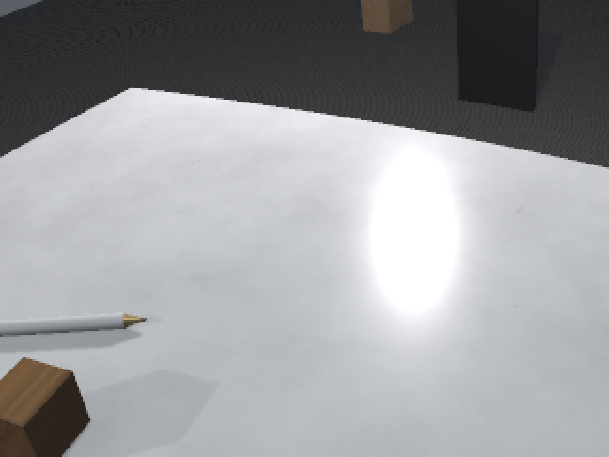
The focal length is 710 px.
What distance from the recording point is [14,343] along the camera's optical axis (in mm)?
359

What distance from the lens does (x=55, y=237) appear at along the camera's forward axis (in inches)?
17.91

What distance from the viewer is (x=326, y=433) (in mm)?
293

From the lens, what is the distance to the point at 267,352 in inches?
13.44

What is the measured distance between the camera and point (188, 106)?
64.4 centimetres

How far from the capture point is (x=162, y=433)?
0.30m

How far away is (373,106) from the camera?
2.51m

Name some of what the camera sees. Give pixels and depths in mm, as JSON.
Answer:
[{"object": "block", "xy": [34, 414], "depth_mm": 267}, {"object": "pen", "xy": [31, 326], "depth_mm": 360}]

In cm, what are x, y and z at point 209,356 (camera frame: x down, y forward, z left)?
(6.3, 34.2, 4.6)

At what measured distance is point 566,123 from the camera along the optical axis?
2.28m
